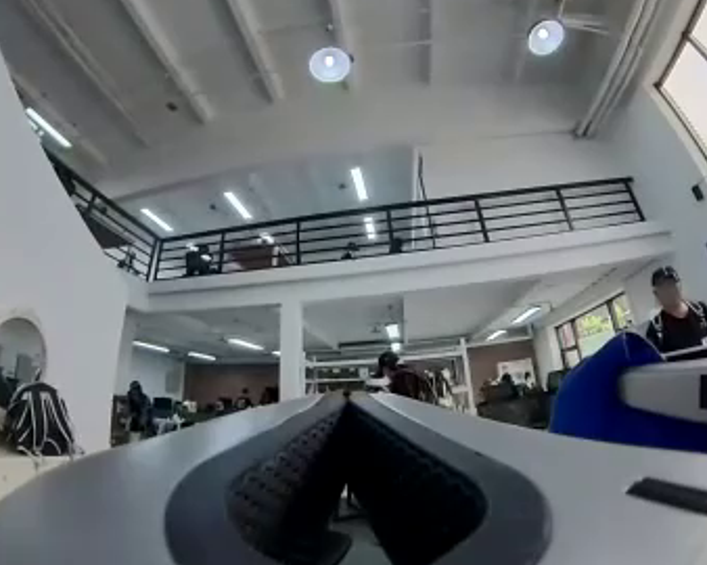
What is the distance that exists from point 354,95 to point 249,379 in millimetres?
6709

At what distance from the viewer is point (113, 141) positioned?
5.591 metres

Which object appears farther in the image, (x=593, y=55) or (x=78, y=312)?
(x=593, y=55)

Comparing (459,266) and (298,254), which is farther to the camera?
(298,254)

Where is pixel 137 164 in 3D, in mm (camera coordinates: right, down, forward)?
(-4805, -2503, 5790)

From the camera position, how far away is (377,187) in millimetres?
6851

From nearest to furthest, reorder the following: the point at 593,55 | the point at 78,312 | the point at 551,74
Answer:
the point at 78,312
the point at 593,55
the point at 551,74

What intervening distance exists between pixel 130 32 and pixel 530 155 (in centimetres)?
719.8

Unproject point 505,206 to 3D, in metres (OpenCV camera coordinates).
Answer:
(2.255, -1.084, 4.339)

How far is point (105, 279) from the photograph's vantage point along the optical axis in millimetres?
2280

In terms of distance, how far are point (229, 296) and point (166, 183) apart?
3.192m

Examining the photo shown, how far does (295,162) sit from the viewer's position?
5.317 m

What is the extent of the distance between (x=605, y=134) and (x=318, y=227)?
5.425 metres

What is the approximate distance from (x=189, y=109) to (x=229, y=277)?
3863 mm

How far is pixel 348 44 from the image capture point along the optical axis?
14.172ft

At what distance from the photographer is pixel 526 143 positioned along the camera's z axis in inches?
187.50

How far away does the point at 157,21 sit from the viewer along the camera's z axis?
3.641m

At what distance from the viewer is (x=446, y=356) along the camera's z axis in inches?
149.68

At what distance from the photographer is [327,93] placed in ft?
17.631

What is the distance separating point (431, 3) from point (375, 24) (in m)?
0.984

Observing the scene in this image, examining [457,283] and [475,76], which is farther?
[475,76]

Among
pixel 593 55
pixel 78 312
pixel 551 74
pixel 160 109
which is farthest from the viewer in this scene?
pixel 160 109

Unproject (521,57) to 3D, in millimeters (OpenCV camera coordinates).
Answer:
(2925, -3707, 4186)
